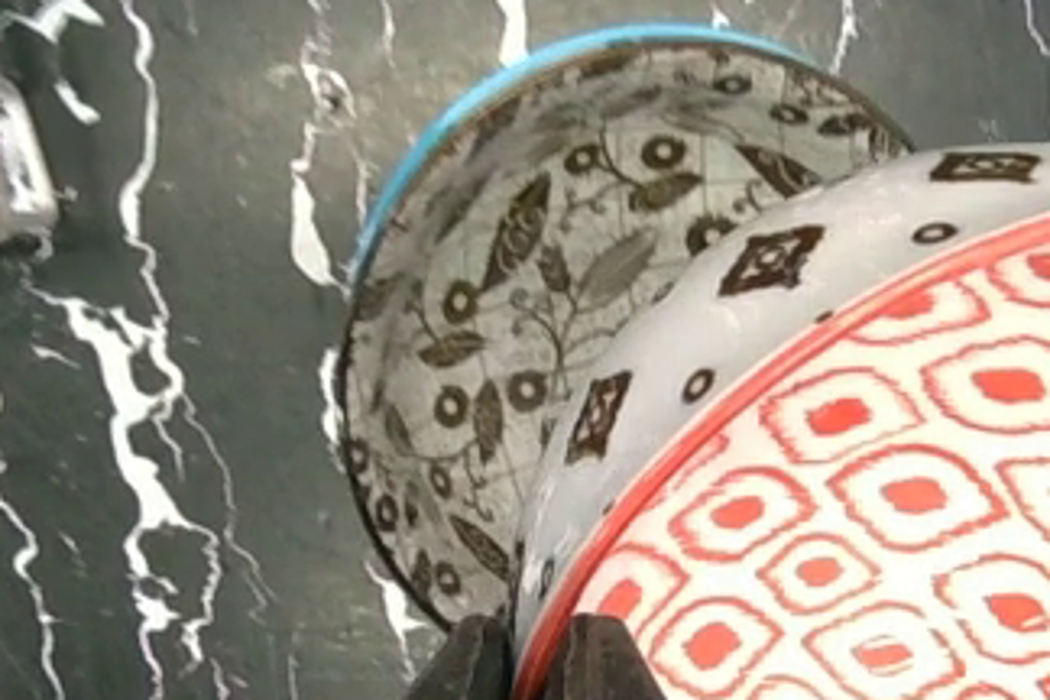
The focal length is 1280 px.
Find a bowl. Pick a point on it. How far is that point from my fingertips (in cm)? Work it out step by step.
Where the fingertips would meet: pixel (535, 638), depth ≈ 14.9 cm
Bowl: pixel (562, 192), depth ≈ 24.1 cm
Ahead = object depth - fingertip depth = 24.1 - 14.9 = 9.2 cm
Right of the fingertips ≈ 0.0 cm
Down from the fingertips ≈ -7.4 cm
Distance = √(ahead² + right² + down²) = √(9.2² + 0.0² + (-7.4)²) = 11.8 cm
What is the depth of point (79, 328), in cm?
32.5
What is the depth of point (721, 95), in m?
0.229
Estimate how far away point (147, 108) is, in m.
0.314
